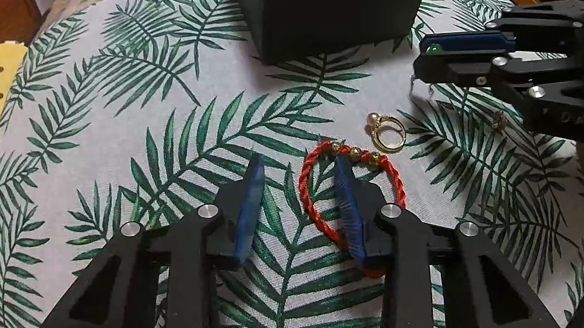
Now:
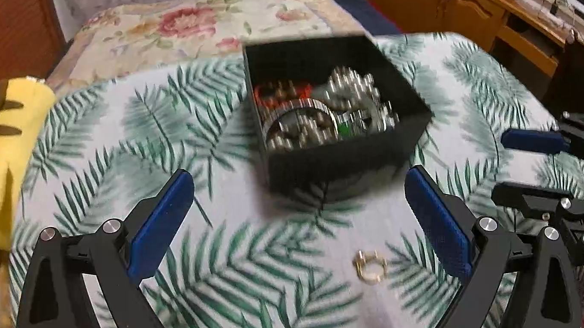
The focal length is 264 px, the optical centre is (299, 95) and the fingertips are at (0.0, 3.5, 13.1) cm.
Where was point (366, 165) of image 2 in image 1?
[364, 40]
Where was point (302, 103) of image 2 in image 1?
out of view
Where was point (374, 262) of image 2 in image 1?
[389, 128]
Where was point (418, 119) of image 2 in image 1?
out of view
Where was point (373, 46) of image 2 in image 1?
out of view
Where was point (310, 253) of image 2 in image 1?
[316, 122]
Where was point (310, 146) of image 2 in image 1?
out of view
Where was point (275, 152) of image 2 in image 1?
out of view
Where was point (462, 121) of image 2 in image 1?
[453, 14]
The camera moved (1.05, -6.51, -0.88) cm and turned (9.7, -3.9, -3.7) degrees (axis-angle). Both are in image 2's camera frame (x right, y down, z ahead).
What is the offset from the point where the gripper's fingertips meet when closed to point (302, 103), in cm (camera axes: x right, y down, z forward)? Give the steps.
Same point in image 1: out of view, so can't triangulate
Depth ≈ 21.4 cm
Right of the camera = (x - centre x) * depth / focal length = (302 - 299) * 21.4 / 264 = 0.2 cm
Down from the camera = (y - centre y) * depth / focal length = (103 - 95) * 21.4 / 264 = 0.6 cm
From the fingertips = (right, down, depth) - fingertips = (0.2, 0.6, 21.4) - (0.0, 3.5, 13.1) = (0.2, -2.9, 8.3) cm
Is that point where the fingertips would close? no
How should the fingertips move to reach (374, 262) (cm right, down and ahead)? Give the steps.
Same point in image 1: (389, 128)
Lens distortion: too large to triangulate
Depth ≈ 14.9 cm
Right of the camera ≈ 5.1 cm
Down from the camera ≈ 11.3 cm
From the fingertips = (right, down, depth) - fingertips = (5.1, 11.3, 14.9) - (0.0, 3.5, 13.1) = (5.1, 7.8, 1.8) cm
Is that point where the fingertips would close? no
